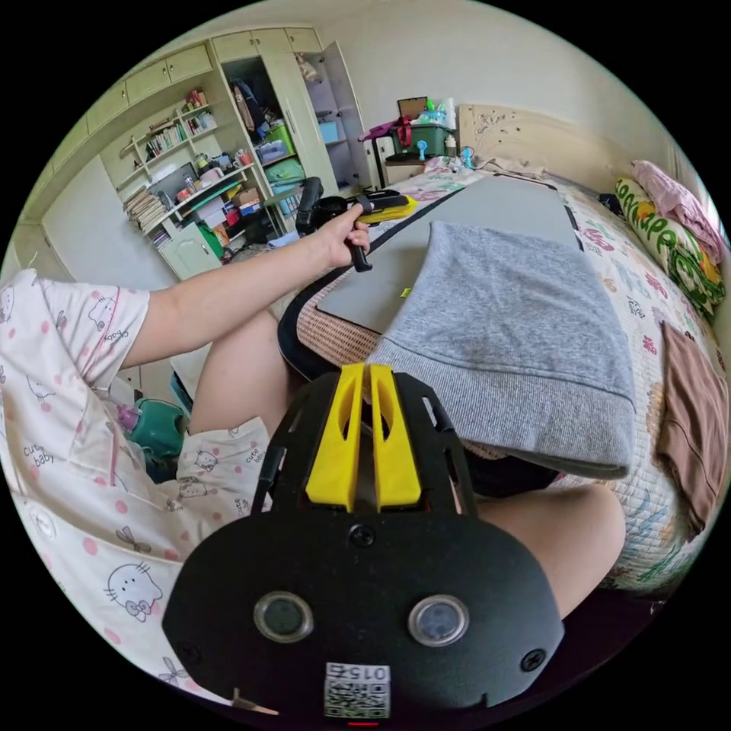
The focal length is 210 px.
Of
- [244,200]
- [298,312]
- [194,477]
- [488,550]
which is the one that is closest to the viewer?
[488,550]

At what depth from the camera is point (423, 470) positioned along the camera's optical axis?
66 mm

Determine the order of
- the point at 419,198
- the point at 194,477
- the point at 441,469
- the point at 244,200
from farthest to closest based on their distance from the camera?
the point at 244,200 → the point at 419,198 → the point at 194,477 → the point at 441,469

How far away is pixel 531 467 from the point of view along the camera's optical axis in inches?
7.63

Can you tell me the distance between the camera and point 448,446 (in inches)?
2.89

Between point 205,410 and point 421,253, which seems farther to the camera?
point 421,253

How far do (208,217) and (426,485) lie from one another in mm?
2878

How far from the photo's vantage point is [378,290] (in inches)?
14.53

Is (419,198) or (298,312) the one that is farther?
(419,198)

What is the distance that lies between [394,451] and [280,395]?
1.123 feet

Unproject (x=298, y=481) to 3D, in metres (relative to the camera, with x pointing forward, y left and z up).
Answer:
(0.063, 0.022, -0.035)

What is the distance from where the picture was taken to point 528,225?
43.0 cm

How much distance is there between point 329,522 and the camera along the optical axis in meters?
0.05

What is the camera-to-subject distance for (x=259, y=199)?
1704 mm

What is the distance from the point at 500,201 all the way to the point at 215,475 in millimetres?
1136

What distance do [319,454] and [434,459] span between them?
0.04m

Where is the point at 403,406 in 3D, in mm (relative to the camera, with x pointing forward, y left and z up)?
(91, -15, -14)

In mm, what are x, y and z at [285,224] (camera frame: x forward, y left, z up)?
(2031, 944, 1707)

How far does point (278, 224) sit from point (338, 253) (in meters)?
2.39

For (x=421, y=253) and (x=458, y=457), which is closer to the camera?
(x=458, y=457)

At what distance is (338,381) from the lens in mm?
105

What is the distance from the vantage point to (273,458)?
0.07m
